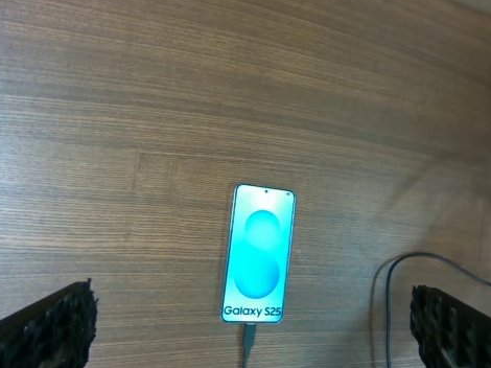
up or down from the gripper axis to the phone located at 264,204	down
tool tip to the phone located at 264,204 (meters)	0.278
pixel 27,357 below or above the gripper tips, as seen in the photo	below
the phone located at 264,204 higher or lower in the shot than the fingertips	higher
